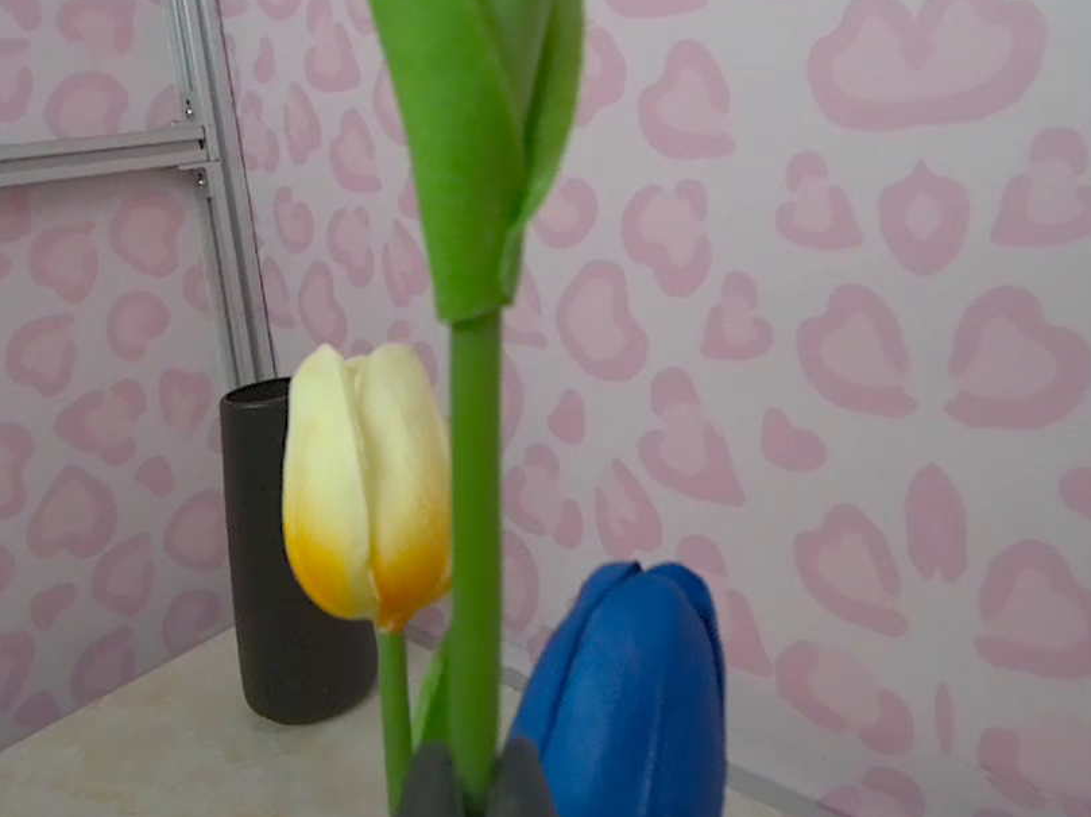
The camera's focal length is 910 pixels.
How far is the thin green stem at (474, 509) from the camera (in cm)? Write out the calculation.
Physical size ≈ 4.5 cm
Edge pixels: (473, 804), (476, 318)
Size in the image = sqrt((476 - 473)^2 + (804 - 318)^2) = 486 px
Distance from the camera = focal length * physical size / size in the image = 910 * 4.5 / 486 = 8.4 cm
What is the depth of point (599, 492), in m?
0.595
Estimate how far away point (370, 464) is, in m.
0.152
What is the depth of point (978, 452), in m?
0.425
